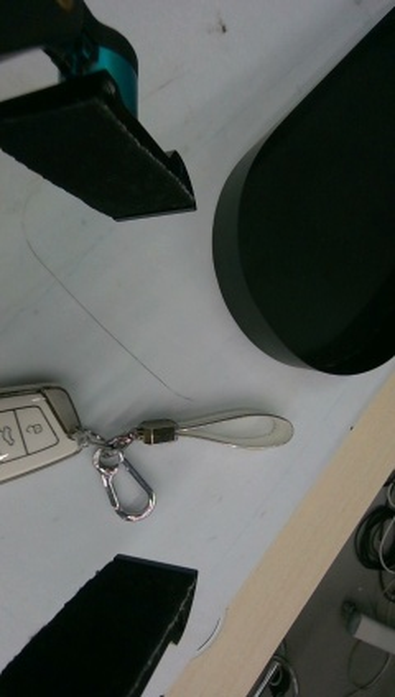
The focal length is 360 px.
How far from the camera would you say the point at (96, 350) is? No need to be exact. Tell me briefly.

180 mm.

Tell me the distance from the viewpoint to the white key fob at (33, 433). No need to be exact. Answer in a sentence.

It's about 155 mm away.

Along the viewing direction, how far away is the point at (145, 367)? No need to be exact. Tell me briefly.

Maybe 191 mm.

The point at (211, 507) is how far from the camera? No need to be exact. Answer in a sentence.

I'd say 212 mm.

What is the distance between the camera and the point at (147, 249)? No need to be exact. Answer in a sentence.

Its depth is about 188 mm.

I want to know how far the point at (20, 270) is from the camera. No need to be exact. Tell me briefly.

Depth: 164 mm.

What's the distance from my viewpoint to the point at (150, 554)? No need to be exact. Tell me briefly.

About 197 mm.

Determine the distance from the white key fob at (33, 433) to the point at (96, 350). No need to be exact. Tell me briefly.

Close to 48 mm.

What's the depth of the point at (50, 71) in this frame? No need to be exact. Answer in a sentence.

It's roughly 165 mm from the lens.

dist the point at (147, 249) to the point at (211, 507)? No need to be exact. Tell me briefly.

Estimated: 152 mm.

